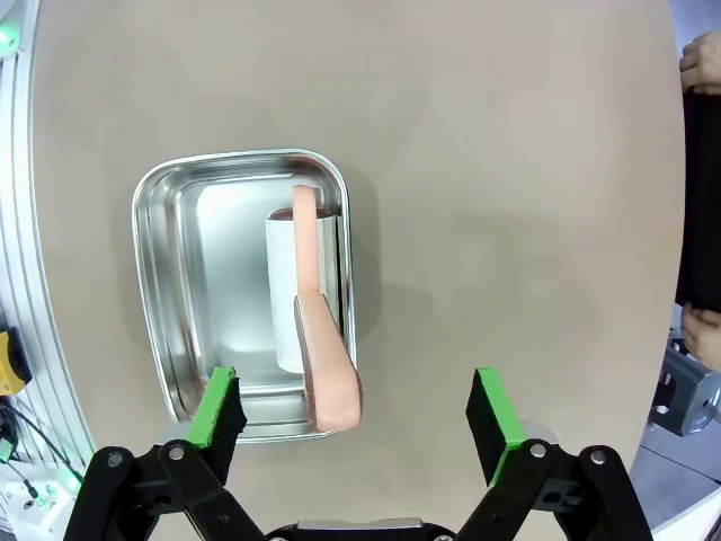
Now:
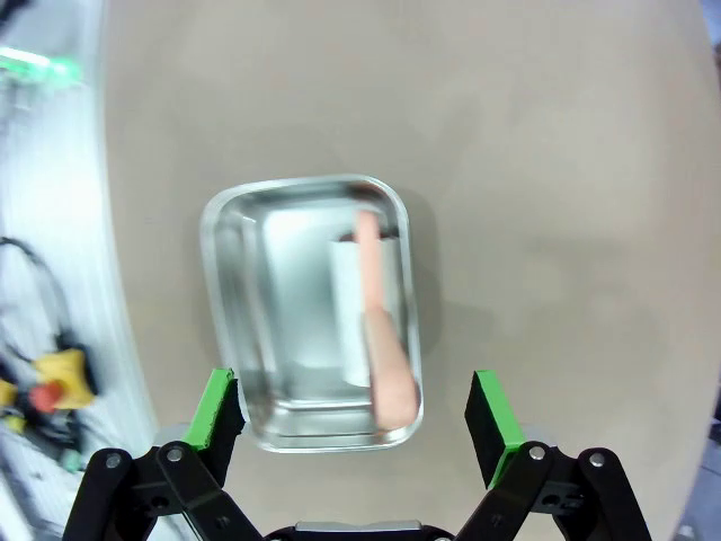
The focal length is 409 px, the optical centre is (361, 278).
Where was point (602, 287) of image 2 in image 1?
[543, 274]
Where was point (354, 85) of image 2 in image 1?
[298, 54]
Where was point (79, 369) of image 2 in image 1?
[4, 352]
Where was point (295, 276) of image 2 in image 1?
[227, 255]
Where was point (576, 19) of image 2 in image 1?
[535, 4]
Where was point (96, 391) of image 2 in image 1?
[23, 376]
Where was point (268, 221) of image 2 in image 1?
[199, 196]
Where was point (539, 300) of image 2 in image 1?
[479, 284]
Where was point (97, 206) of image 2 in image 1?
[24, 179]
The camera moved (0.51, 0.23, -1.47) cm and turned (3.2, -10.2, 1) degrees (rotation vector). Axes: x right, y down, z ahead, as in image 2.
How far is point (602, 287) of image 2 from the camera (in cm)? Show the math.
In image 1: (543, 274)
Lens distortion: too large to triangulate
Estimated depth ≈ 30.7 cm
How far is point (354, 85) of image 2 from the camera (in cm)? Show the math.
In image 1: (298, 54)
Lens distortion: too large to triangulate
Estimated depth ≈ 28.4 cm
